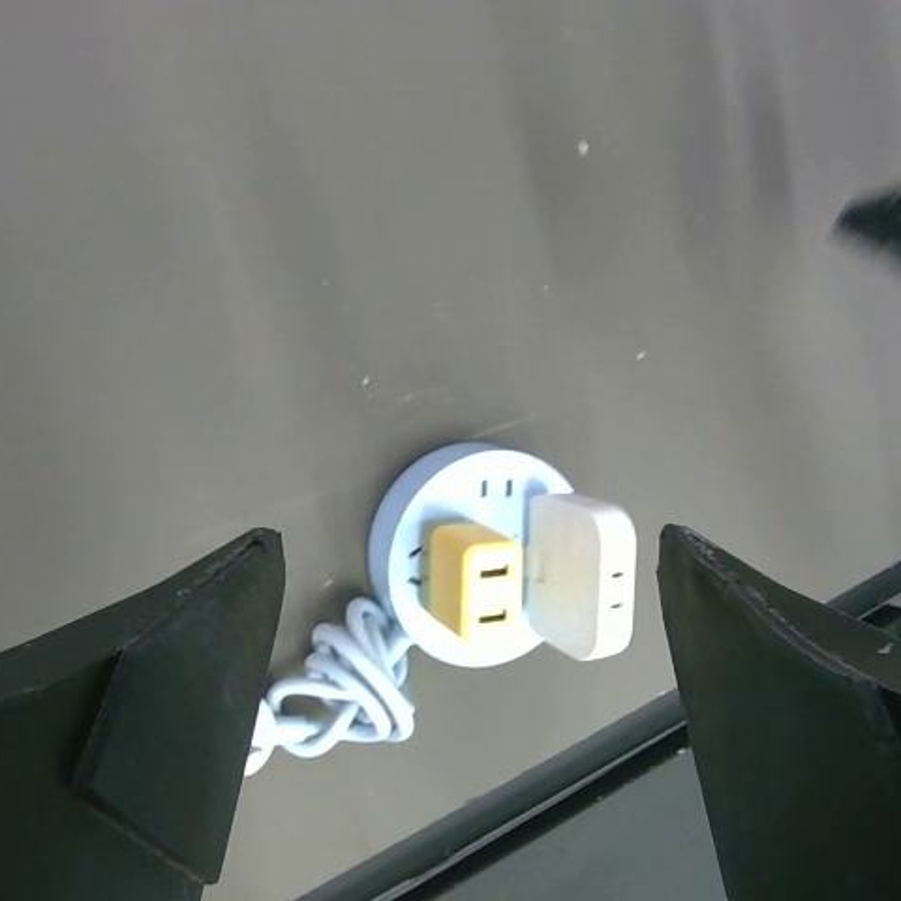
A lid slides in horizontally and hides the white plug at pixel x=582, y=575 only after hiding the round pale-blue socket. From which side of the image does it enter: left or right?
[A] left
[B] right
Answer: A
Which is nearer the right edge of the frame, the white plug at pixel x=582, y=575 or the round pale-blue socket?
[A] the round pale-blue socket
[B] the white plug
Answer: B
